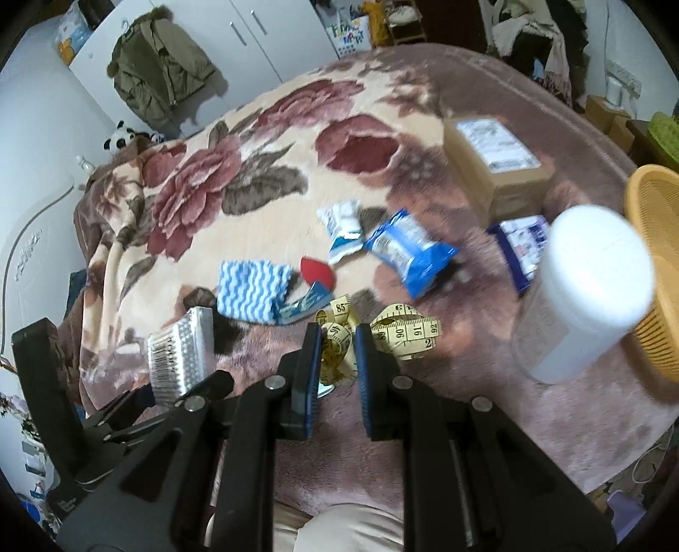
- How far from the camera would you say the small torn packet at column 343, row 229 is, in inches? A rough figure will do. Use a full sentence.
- The small torn packet at column 343, row 229 is at a depth of 13 inches.
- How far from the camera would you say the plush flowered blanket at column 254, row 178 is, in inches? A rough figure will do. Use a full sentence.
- The plush flowered blanket at column 254, row 178 is at a depth of 22 inches.
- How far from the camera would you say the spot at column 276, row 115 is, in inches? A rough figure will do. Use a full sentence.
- The spot at column 276, row 115 is at a depth of 30 inches.
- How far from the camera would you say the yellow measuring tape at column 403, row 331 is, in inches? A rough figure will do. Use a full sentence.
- The yellow measuring tape at column 403, row 331 is at a depth of 5 inches.
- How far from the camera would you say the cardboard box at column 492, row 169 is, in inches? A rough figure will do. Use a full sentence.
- The cardboard box at column 492, row 169 is at a depth of 10 inches.
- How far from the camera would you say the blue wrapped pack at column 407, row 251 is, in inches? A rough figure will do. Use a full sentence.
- The blue wrapped pack at column 407, row 251 is at a depth of 10 inches.
